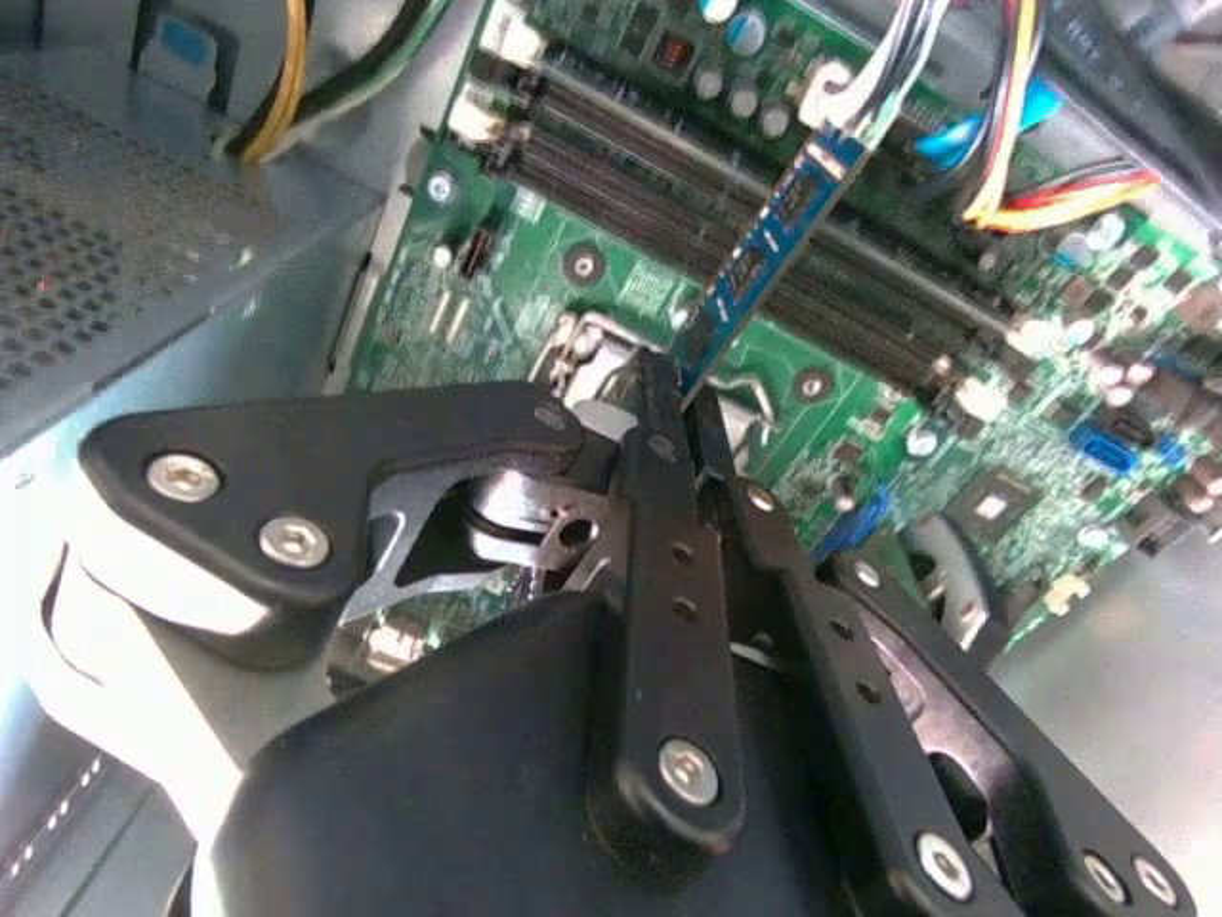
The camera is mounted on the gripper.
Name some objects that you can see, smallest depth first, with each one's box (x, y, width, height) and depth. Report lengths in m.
1. perforated metal box: [0, 52, 376, 426]; 0.137 m
2. multicolored wire bundle: [918, 0, 241, 233]; 0.150 m
3. multicolored wire bundle: [840, 0, 113, 149]; 0.152 m
4. multicolored wire bundle: [223, 0, 228, 162]; 0.177 m
5. green motherboard: [349, 0, 873, 640]; 0.196 m

